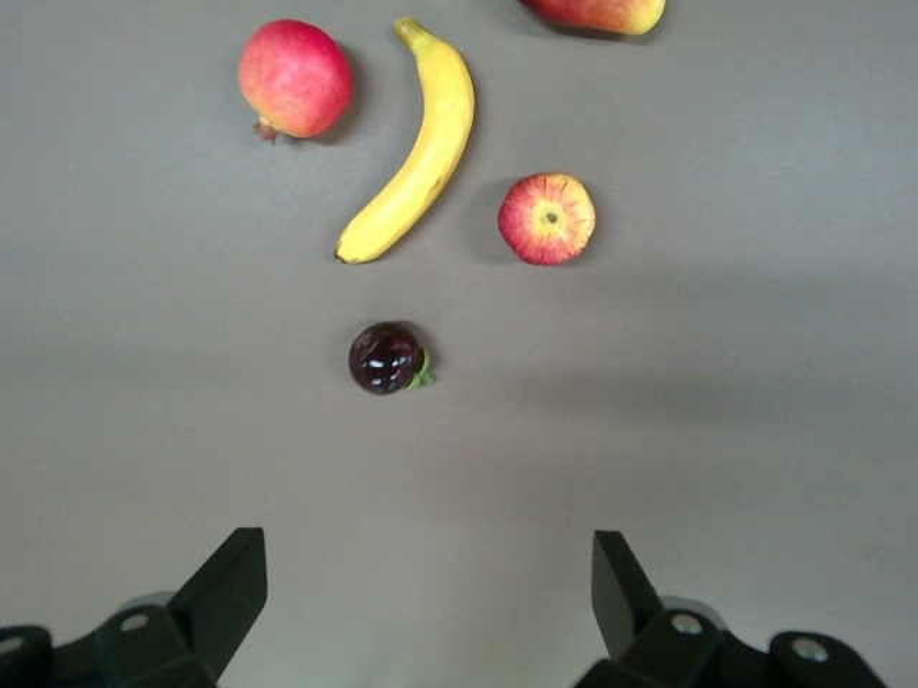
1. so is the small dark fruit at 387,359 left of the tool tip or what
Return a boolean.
True
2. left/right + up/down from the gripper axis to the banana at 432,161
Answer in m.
0.014 m left, 0.182 m up.
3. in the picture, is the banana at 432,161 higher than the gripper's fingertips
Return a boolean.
True.
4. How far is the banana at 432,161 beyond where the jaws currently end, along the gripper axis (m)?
Approx. 0.273 m.
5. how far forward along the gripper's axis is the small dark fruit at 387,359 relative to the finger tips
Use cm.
28.5 cm.
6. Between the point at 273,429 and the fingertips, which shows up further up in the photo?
The point at 273,429.
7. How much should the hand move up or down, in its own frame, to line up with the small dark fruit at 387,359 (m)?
0.030 m up.
